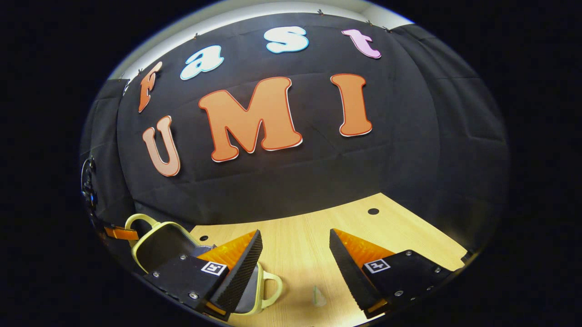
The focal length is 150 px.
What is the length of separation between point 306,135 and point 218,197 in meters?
0.501

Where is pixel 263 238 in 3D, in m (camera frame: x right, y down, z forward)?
(-0.119, 0.344, 0.558)

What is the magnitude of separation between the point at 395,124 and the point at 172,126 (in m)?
1.032

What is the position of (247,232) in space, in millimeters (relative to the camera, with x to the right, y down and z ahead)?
(-210, 348, 616)

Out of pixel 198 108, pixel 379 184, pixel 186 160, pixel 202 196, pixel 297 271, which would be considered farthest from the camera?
pixel 379 184

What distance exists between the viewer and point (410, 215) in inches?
17.40

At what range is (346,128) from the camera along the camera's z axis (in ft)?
1.794

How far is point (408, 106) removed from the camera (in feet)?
1.696

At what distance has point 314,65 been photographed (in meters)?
0.427

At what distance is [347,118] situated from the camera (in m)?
0.529

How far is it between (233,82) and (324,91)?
0.341 m

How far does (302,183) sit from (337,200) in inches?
8.65

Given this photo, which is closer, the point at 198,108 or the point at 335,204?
the point at 198,108

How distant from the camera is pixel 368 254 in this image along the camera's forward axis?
8.6 cm

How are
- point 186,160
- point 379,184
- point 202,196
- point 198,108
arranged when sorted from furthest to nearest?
point 379,184 → point 202,196 → point 186,160 → point 198,108

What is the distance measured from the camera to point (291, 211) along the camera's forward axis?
2.235 ft

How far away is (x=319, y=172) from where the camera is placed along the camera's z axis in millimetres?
612

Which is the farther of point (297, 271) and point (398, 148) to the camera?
point (398, 148)

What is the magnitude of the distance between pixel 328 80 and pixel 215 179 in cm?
65.4

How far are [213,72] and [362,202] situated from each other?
958 millimetres

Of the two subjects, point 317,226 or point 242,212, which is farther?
point 242,212

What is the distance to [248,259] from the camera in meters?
0.096

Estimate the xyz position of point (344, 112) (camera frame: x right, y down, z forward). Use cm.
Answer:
(21.2, -24.9, 51.8)
